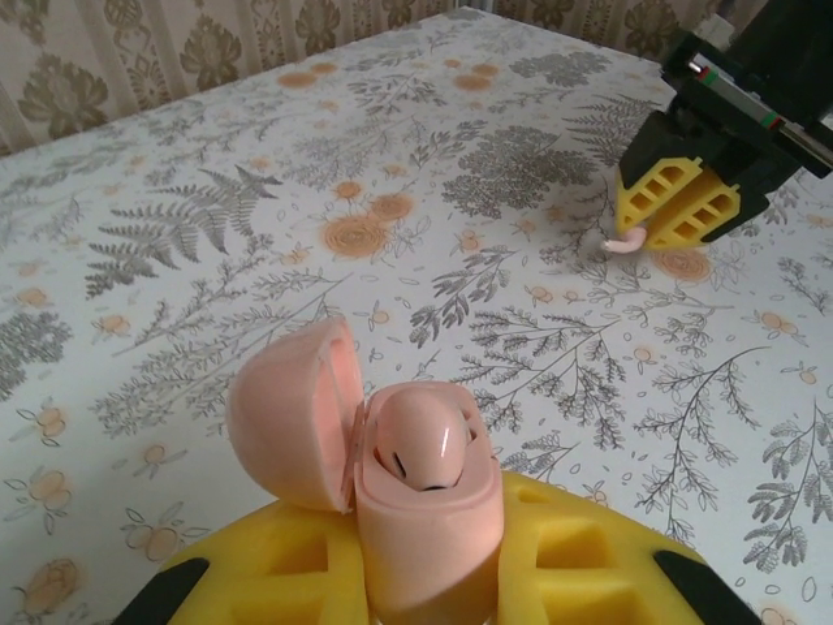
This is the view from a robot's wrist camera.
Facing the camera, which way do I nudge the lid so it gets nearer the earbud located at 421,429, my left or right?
left

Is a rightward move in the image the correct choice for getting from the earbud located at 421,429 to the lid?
no

